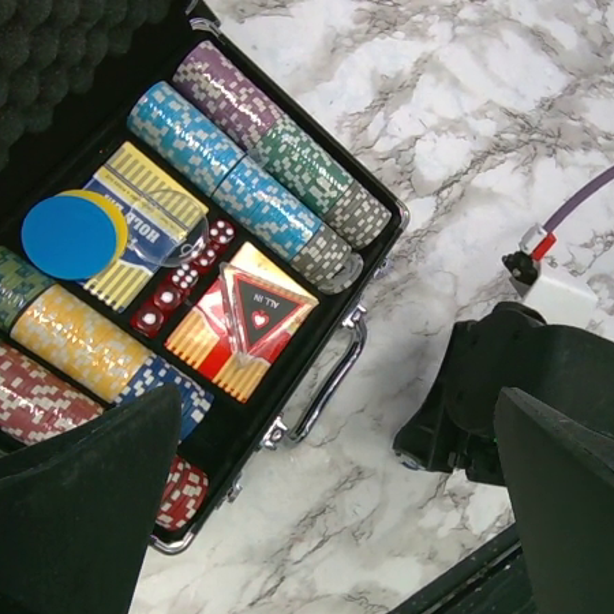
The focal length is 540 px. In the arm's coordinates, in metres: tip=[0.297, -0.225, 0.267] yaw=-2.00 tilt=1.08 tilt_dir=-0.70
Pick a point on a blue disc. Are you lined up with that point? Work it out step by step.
Blue disc: at (70, 235)
Going straight down, the gripper lands at: (205, 405)
Error right in the picture ~ -0.081 m
Error up in the picture ~ 0.099 m
Picture right, in the arm's axes = (cos(yaw), sin(yaw)) = (cos(-2.00), sin(-2.00)) = (-0.416, -0.909)
Picture up, in the arm's axes = (-sin(yaw), cos(yaw)) = (0.909, -0.416)
Move = error right * picture right + error up * picture up = -0.081 * (-0.416, -0.909) + 0.099 * (0.909, -0.416) = (0.124, 0.032) m
Goal = tip + move = (0.297, -0.225) + (0.124, 0.032) = (0.421, -0.193) m
Length of the move = sqrt(0.124**2 + 0.032**2) = 0.128 m
Lined up (within 0.02 m)? 0.128 >= 0.02, so no
